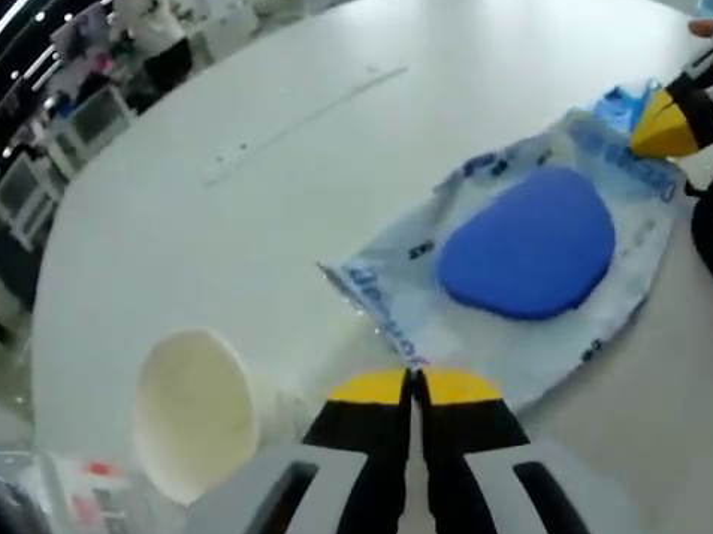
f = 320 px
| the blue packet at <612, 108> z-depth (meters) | 0.210 |
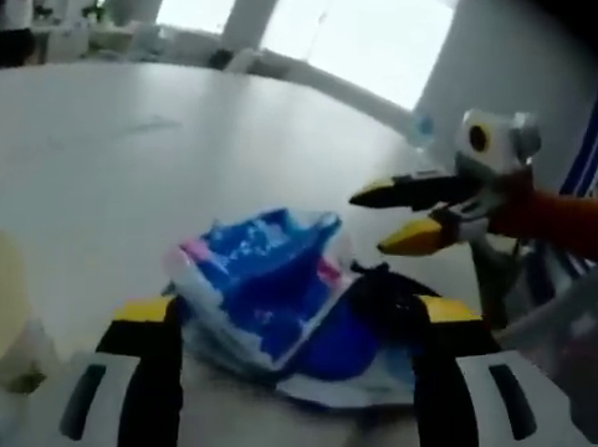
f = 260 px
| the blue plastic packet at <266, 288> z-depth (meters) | 0.154 |
